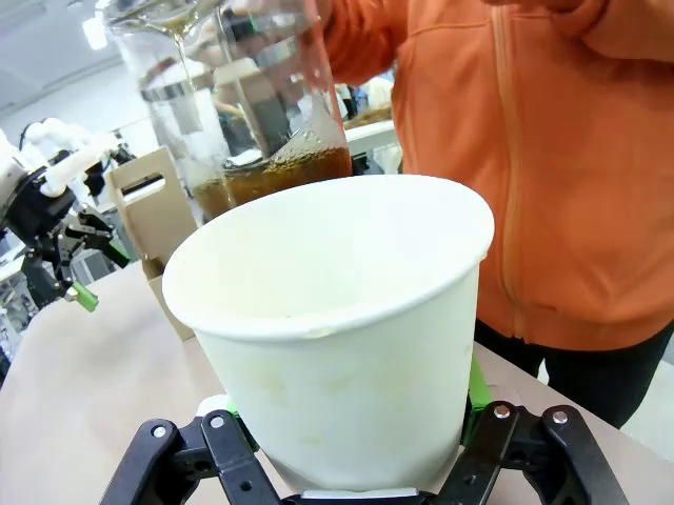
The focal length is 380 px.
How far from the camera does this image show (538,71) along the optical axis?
0.717 ft

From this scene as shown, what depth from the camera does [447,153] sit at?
0.320m

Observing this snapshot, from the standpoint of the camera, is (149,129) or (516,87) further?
(149,129)

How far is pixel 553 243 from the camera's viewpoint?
0.875 ft

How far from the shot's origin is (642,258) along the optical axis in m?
0.228

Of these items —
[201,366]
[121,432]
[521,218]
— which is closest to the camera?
[521,218]

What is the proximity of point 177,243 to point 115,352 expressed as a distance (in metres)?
0.179

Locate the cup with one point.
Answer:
[331,338]

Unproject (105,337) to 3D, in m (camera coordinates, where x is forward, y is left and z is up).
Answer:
(0.506, 0.354, -0.117)

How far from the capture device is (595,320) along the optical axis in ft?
0.871

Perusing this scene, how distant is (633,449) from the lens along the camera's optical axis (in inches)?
7.07

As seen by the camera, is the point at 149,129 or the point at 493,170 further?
the point at 149,129

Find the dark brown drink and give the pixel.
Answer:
(280, 174)

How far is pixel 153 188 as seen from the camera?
486mm

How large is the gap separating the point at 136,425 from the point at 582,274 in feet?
1.414

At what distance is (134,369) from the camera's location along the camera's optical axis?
0.414 metres

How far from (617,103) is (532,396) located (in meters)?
0.222

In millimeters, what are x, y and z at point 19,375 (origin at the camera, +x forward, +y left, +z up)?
(455, 525, -189)

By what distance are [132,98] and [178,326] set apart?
237.48 inches
